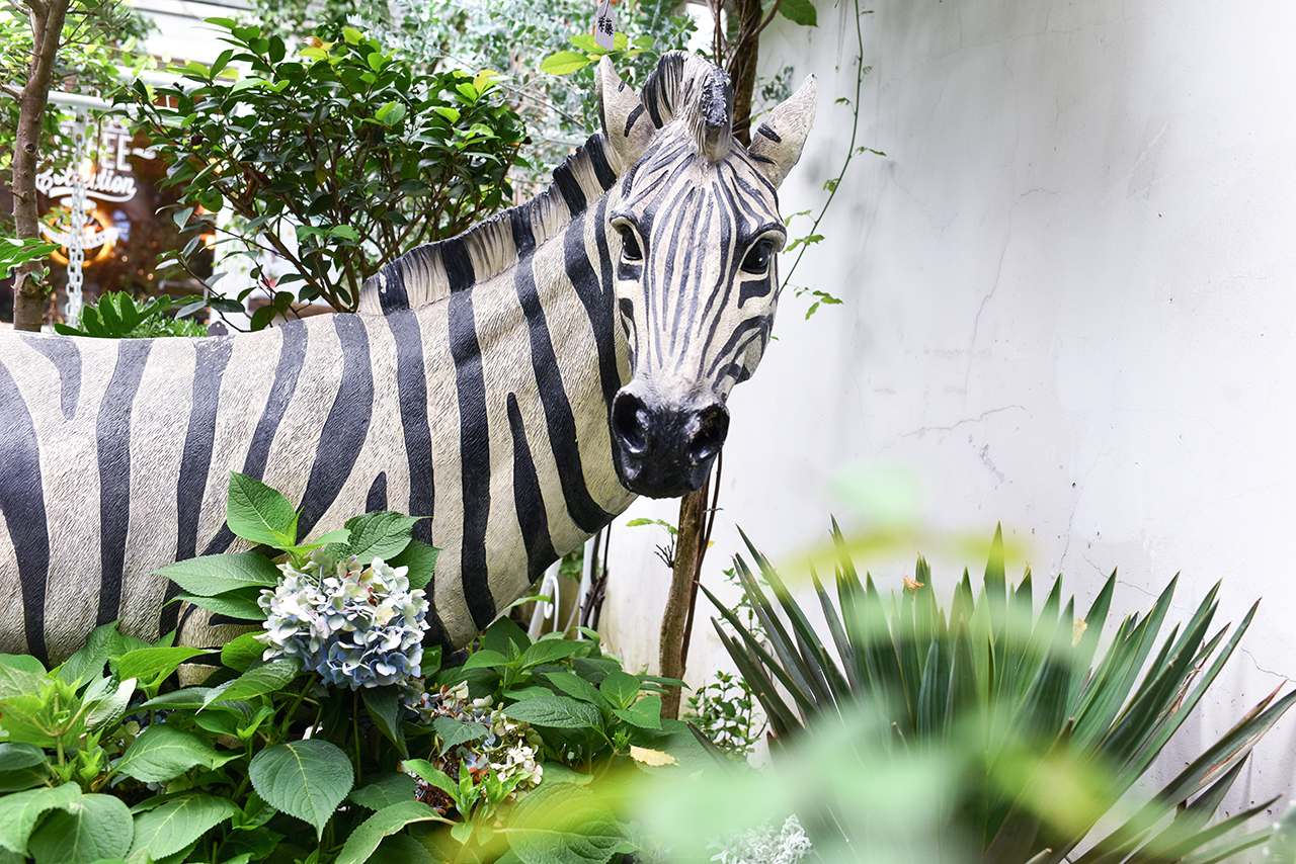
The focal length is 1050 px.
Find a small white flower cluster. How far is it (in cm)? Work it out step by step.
Pixel: (346, 620)
Edges: (258, 600), (421, 638)
Size in the image = √((421 - 258)² + (638 - 600)²) = 167 px
Real size ≈ 16.4 cm
Depth = focal length × real size / size in the image = 1050 × 16.4 / 167 = 103.1 cm
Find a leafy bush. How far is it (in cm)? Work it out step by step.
Pixel: (328, 158)
Edges: (157, 147), (507, 166)
Size in the image = √((507 - 157)² + (166 - 147)²) = 351 px
Real size ≈ 56.9 cm
Depth = focal length × real size / size in the image = 1050 × 56.9 / 351 = 170.2 cm
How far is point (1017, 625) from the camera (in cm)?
104.0
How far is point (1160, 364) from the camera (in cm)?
114.6
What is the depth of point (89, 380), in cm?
112.2
